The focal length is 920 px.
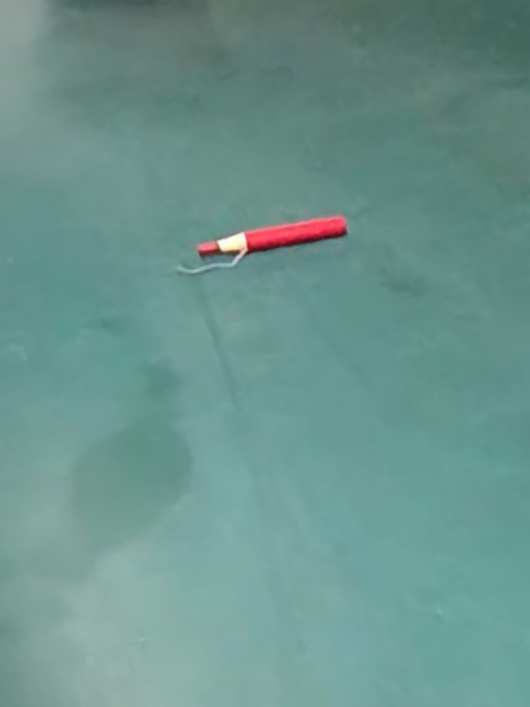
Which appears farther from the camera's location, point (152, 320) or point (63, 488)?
point (152, 320)

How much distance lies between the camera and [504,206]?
479 mm

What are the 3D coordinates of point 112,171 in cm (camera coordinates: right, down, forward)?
(-8.2, -9.7, 49.7)

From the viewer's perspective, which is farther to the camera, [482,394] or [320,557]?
[482,394]

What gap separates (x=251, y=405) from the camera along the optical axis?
37.9 centimetres

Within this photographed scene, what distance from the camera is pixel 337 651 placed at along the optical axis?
29.9 centimetres

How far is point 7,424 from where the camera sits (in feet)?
1.213

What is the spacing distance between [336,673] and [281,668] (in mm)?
18

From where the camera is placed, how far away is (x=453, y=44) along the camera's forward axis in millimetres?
584

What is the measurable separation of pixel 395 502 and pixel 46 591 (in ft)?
0.422

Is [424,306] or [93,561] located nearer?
[93,561]

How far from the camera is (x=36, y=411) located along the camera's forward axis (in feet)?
1.230

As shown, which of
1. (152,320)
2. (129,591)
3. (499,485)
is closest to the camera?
(129,591)

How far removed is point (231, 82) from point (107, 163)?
0.304ft

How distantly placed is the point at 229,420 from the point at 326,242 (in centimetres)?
12.2

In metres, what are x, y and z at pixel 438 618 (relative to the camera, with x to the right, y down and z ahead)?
(0.058, 0.089, 0.308)

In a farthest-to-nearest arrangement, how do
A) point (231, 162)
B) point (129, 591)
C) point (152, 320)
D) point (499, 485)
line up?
point (231, 162), point (152, 320), point (499, 485), point (129, 591)

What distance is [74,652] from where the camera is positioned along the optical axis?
0.981 feet

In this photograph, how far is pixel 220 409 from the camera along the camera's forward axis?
377 millimetres

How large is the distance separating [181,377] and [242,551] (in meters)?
0.091

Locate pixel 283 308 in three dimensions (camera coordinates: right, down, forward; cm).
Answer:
(0.8, -2.1, 42.0)

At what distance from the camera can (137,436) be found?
1.192ft

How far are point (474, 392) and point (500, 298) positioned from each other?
0.203 ft
